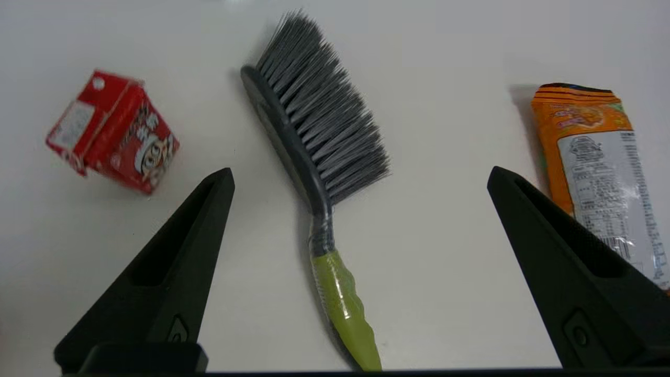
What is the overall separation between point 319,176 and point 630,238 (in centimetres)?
27.7

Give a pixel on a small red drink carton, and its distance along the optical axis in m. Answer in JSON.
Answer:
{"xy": [113, 139], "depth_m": 0.183}

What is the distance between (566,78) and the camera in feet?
1.259

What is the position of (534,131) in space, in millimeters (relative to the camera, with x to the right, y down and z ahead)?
(206, -66, 357)

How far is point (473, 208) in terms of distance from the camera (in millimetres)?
321

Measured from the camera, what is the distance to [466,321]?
0.295 m

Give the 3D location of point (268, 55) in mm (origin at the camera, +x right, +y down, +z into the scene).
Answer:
(-54, -104, 254)

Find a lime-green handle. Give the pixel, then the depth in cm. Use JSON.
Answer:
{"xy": [343, 301], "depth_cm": 24.8}

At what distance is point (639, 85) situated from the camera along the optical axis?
0.407 metres

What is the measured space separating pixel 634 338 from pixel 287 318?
23.3cm

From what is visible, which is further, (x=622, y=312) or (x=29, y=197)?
(x=29, y=197)

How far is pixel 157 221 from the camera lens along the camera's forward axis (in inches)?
10.09

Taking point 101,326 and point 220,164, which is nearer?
point 101,326

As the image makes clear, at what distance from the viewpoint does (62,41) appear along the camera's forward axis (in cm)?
26.7

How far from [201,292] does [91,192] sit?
21.9cm

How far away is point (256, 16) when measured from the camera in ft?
1.020

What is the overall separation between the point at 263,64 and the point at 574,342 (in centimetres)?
24.6

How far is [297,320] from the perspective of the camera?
0.264 m

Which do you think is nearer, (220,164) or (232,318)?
(232,318)
